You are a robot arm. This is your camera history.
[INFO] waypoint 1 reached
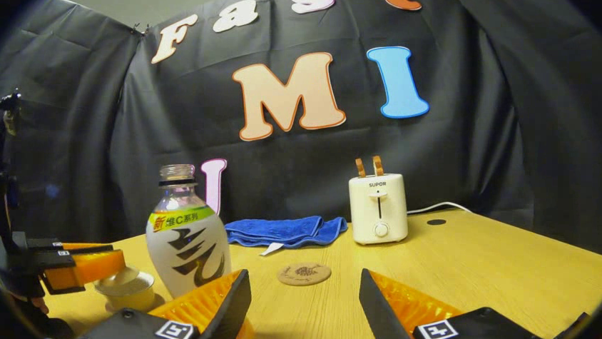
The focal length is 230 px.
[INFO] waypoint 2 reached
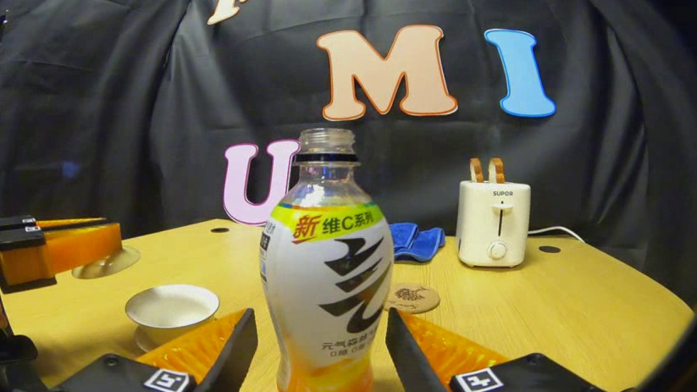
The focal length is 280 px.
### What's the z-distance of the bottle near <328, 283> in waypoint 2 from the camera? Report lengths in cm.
10.5 centimetres.

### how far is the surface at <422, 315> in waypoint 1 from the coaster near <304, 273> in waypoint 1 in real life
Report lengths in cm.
32.6 centimetres.

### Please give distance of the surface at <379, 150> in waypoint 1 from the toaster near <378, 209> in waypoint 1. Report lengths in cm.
30.7 centimetres.

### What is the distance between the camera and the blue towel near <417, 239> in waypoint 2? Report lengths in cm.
61.9 centimetres.

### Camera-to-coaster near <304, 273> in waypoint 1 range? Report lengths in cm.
37.1 centimetres.

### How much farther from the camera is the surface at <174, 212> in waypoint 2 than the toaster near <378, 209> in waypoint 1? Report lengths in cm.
38.5 centimetres.

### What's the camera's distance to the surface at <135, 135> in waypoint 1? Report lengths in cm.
83.2 centimetres.

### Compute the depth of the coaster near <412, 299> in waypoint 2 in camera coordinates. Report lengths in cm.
34.0 centimetres.

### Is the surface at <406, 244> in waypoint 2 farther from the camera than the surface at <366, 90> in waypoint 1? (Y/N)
N.

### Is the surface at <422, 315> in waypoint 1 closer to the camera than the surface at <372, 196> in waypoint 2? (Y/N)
Y.

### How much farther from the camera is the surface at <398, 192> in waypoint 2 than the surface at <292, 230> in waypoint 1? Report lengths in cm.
11.5 centimetres.

